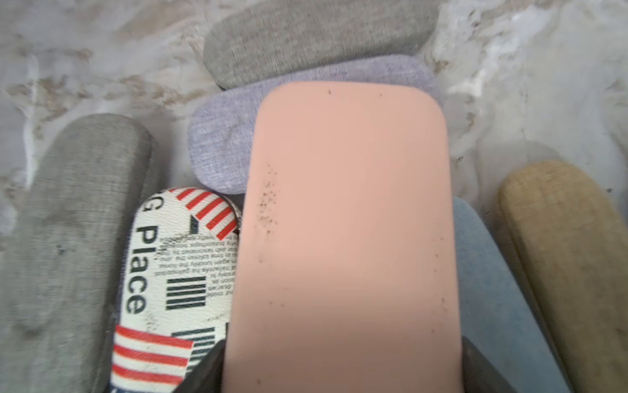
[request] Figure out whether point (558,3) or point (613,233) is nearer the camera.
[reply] Point (613,233)
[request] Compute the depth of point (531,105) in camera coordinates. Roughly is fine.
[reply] Roughly 19 centimetres
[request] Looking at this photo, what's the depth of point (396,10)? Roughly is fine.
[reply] Roughly 18 centimetres
